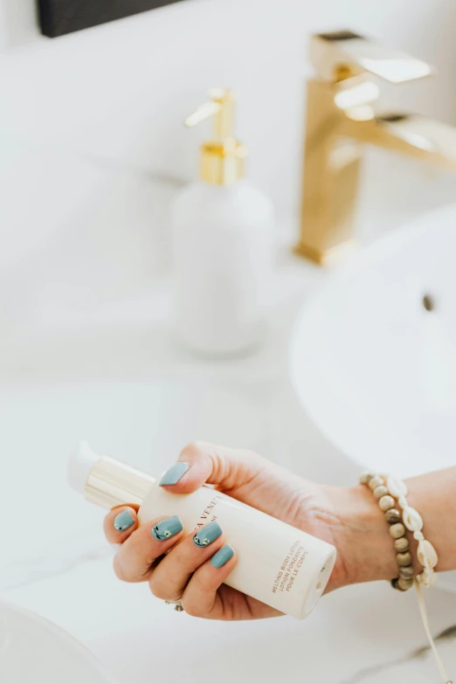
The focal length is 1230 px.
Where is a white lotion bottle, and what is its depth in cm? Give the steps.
Pixel: (222, 244)
Opposite edges: (222, 89), (222, 354)
Apparent size = 354 − 89 = 265 px
Physical size ≈ 17.6 cm
Depth = focal length × physical size ÷ apparent size = 1230 × 17.6 ÷ 265 = 81.7 cm
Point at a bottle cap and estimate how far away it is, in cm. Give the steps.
Pixel: (223, 141)
Opposite edges: (215, 89), (224, 184)
Apparent size = √((224 − 215)² + (184 − 89)²) = 95 px
Physical size ≈ 6.2 cm
Depth = focal length × physical size ÷ apparent size = 1230 × 6.2 ÷ 95 = 80.3 cm
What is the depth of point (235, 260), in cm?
80.9
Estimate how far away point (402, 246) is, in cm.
87.5
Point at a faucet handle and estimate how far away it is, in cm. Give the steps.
Pixel: (362, 58)
Opposite edges: (310, 50), (431, 72)
Apparent size = √((431 − 310)² + (72 − 50)²) = 123 px
Physical size ≈ 8.2 cm
Depth = focal length × physical size ÷ apparent size = 1230 × 8.2 ÷ 123 = 82.0 cm
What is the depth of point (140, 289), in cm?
89.6
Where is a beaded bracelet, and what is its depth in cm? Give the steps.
Pixel: (394, 528)
Opposite edges: (376, 475), (411, 588)
Apparent size = √((411 − 376)² + (588 − 475)²) = 118 px
Physical size ≈ 6.6 cm
Depth = focal length × physical size ÷ apparent size = 1230 × 6.6 ÷ 118 = 68.8 cm
